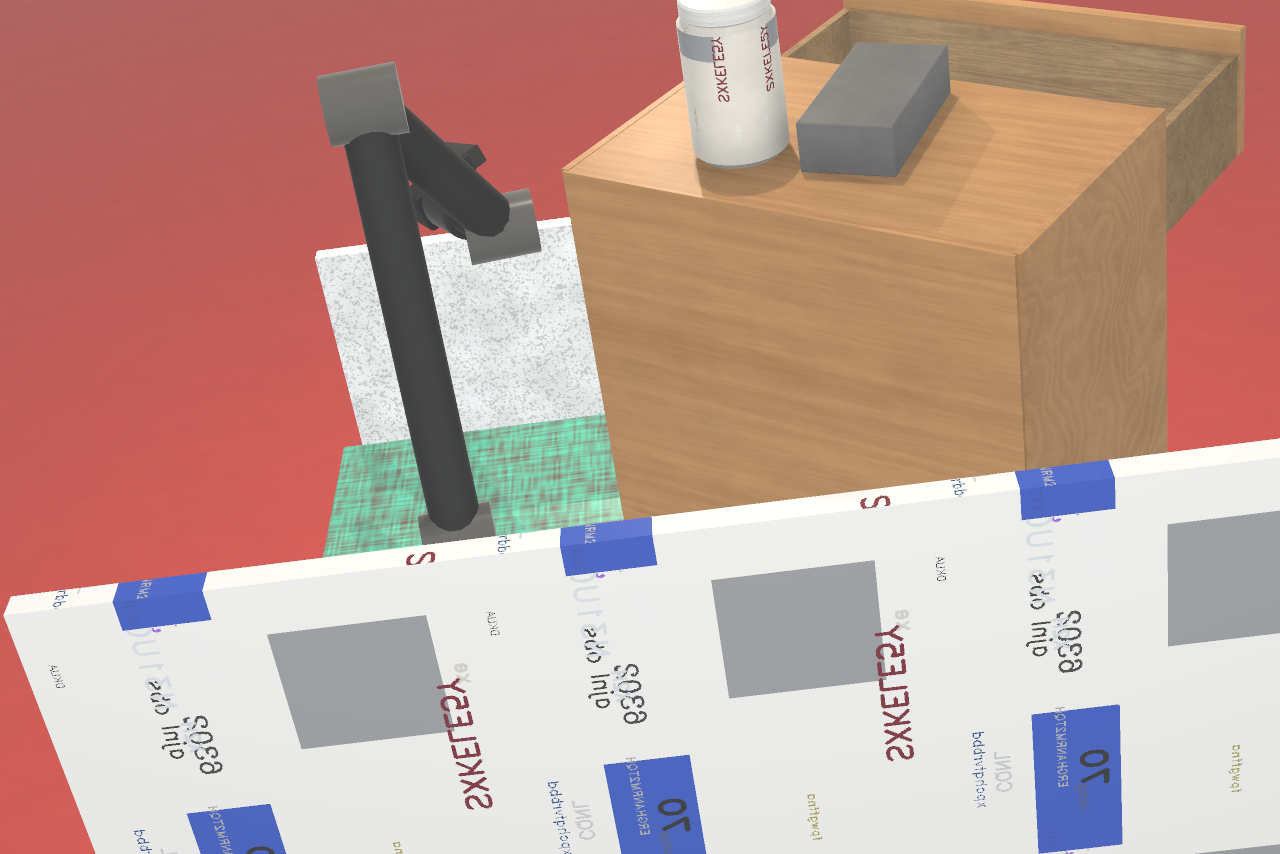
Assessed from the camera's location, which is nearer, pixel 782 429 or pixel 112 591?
pixel 112 591

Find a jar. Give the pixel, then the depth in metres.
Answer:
[733,81], 1.613 metres

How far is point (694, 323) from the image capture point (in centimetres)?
170.4

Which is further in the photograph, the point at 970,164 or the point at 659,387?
the point at 659,387

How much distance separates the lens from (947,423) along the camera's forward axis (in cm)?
159.9

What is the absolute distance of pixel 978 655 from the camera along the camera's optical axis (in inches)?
53.33

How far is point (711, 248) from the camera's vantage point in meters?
1.65

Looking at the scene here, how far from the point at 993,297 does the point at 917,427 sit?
15.1cm

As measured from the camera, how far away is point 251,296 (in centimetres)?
432.6

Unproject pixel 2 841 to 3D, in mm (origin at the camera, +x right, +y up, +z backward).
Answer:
(-922, -600, -2996)

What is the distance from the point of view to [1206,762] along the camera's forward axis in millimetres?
1408

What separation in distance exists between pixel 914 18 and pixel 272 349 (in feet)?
7.87

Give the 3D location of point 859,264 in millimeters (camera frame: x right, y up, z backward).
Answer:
(166, 123, -1567)

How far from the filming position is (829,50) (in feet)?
6.48

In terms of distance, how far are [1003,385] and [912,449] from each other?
11.6cm

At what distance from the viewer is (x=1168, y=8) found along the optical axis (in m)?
4.91

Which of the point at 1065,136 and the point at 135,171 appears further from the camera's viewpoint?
the point at 135,171

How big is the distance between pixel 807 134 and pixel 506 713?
532 mm
